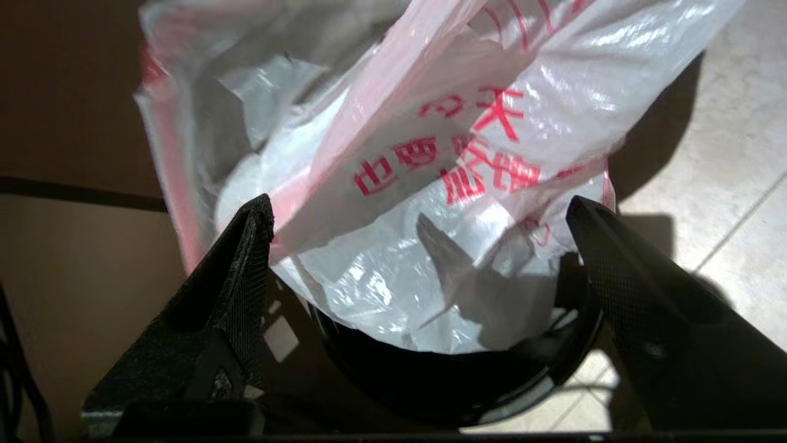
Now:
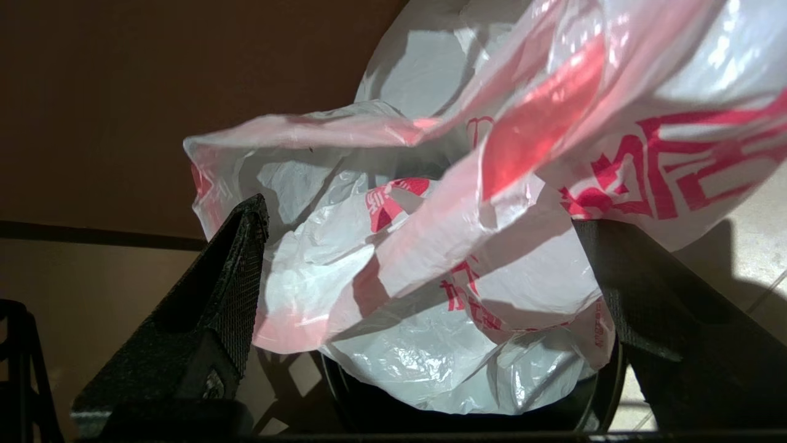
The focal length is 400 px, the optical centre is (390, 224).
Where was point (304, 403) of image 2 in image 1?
[280, 369]
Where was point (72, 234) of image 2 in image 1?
[33, 189]
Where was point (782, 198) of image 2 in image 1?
[740, 154]
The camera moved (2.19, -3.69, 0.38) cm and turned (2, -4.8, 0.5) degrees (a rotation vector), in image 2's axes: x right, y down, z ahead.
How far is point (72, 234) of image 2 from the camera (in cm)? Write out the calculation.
In image 1: (33, 189)
Lens distortion: small
Corrected for the turn = (33, 189) rotated by (-2, 4.8, -0.5) degrees = (90, 208)
Parallax in y = 208 - 234 = -26 px
Pixels from centre = 208 - 224 = -16 px
Depth = (focal length * move down - pixels from centre * move ahead) / parallax = (400 * (-3.69) - (-16) * 0.38) / (-26) = (-1476 - (-6.08)) / (-26) = -1469.92 / (-26) = 56.5 cm
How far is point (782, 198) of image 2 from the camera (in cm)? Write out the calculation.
In image 1: (740, 154)
Lens distortion: too large to triangulate
Depth by eye ~ 37.2 cm
